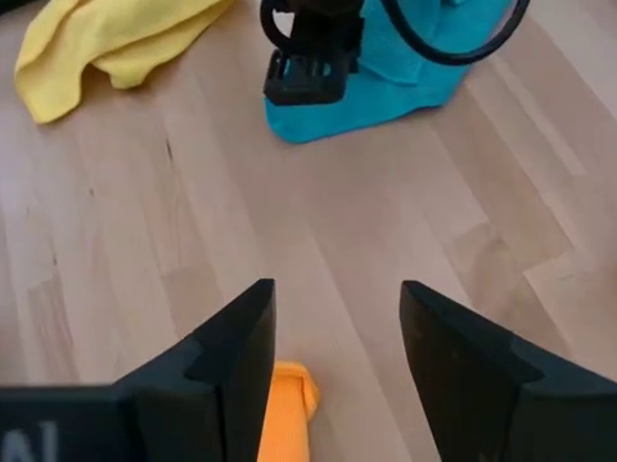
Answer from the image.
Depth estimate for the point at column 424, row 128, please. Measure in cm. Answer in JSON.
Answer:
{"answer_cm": 39}
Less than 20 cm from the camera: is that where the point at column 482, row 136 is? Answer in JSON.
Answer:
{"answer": false}
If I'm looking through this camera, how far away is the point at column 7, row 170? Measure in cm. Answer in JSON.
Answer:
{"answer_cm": 44}
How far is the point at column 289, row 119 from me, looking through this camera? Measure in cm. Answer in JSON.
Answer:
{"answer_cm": 41}
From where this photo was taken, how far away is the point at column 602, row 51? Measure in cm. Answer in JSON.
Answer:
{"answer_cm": 39}
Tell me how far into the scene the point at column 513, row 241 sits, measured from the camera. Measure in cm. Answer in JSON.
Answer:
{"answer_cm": 34}
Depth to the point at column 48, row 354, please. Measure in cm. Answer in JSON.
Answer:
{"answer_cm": 37}
